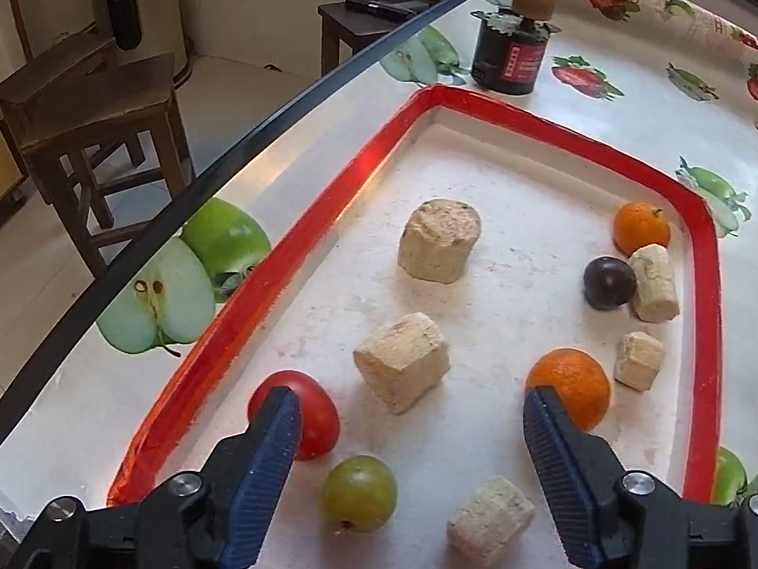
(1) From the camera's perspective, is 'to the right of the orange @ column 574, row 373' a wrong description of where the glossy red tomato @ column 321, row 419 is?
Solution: Yes.
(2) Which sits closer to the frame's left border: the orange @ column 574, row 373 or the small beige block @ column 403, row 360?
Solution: The small beige block.
